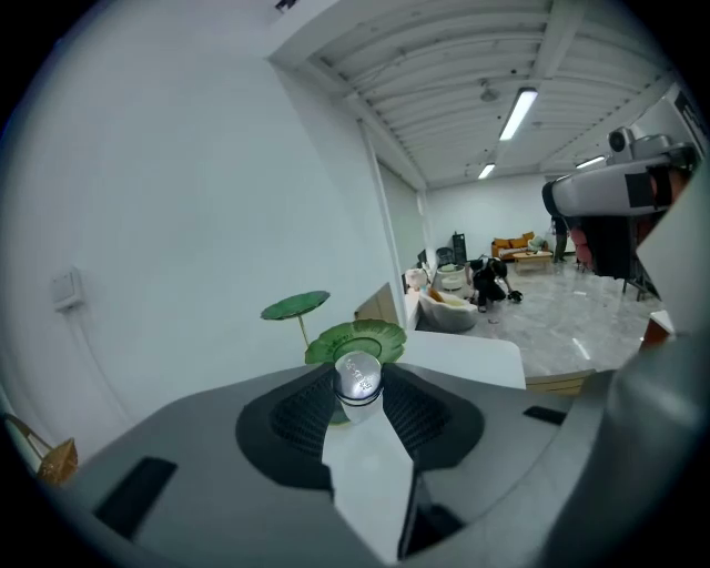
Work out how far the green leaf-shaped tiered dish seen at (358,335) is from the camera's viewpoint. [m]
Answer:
0.39 meters
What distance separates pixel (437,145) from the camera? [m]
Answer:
2.47 meters
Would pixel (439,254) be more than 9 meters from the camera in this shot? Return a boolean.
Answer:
false
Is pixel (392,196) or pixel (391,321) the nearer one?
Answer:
pixel (391,321)
